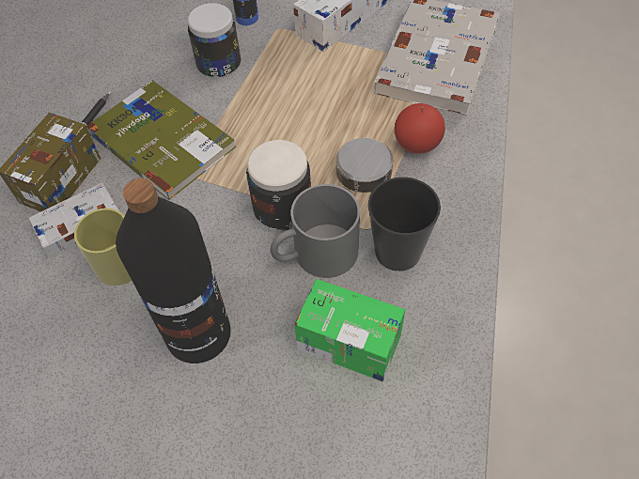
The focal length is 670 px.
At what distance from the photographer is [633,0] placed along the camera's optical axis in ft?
7.78

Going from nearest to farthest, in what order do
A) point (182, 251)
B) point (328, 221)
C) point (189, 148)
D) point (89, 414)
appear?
point (182, 251)
point (89, 414)
point (328, 221)
point (189, 148)

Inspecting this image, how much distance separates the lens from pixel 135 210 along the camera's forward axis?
2.070ft

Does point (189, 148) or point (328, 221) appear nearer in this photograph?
point (328, 221)

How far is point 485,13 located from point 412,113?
31.4 centimetres

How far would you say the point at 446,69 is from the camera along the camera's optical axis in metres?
1.11

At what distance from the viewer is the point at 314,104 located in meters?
1.11

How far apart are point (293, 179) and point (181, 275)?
10.05 inches

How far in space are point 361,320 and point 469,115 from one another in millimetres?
451

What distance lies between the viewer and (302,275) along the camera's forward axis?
0.93 metres

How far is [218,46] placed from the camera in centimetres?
109.4

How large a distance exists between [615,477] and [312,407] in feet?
3.25

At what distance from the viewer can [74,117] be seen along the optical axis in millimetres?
1113

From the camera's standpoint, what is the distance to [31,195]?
0.97m

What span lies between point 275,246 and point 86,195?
0.32m

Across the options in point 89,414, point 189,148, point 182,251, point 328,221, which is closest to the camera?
point 182,251

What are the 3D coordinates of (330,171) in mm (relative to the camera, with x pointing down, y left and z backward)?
(-105, -17, -1031)

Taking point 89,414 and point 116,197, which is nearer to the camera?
point 89,414

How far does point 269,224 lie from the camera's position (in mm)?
963

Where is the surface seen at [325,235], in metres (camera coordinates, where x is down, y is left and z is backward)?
(-0.006, -0.009, -0.963)

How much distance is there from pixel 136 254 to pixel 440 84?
2.063ft

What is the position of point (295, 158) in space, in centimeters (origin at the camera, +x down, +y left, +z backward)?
(-11.0, 3.3, -90.9)
